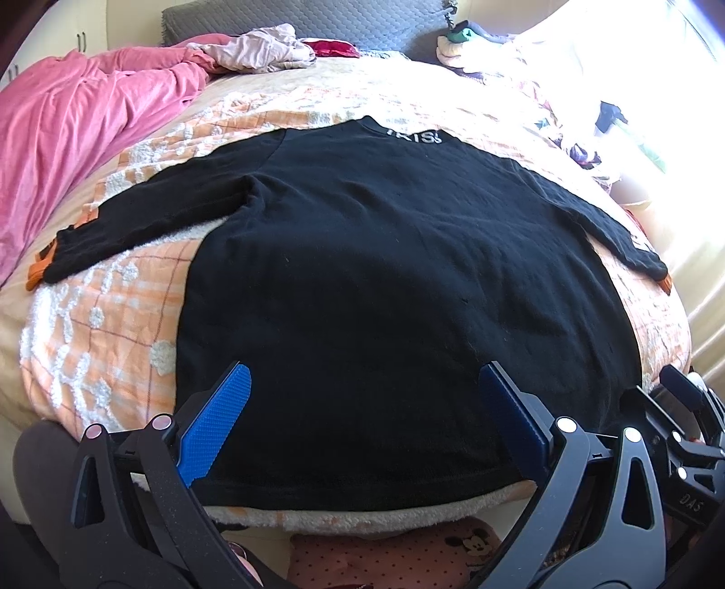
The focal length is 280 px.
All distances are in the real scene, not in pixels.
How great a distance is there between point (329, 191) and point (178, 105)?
61.6 centimetres

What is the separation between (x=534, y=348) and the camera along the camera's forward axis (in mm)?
182

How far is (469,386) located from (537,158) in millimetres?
545

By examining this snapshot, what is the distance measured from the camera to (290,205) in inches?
9.00

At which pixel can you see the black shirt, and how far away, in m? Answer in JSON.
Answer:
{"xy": [385, 272], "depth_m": 0.188}

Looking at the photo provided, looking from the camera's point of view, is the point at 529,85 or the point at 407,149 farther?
the point at 529,85

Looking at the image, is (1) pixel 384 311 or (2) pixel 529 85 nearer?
(1) pixel 384 311

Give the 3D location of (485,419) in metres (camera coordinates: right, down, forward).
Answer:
(0.080, 0.085, 0.154)

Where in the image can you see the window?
(698,136)

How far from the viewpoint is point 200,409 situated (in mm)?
73

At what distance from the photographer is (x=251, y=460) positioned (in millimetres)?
132

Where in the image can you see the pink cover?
(68, 127)

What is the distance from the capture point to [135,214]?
219mm

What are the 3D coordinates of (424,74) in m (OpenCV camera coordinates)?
(0.293, -1.007, 1.003)

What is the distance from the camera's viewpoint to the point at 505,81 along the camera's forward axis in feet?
3.861

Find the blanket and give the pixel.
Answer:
[113, 317]

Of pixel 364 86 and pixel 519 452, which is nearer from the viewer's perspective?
pixel 519 452

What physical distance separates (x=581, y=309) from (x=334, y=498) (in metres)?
0.266

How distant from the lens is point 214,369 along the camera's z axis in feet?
0.477

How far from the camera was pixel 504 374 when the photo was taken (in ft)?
0.302

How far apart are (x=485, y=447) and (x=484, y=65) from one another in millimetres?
1882
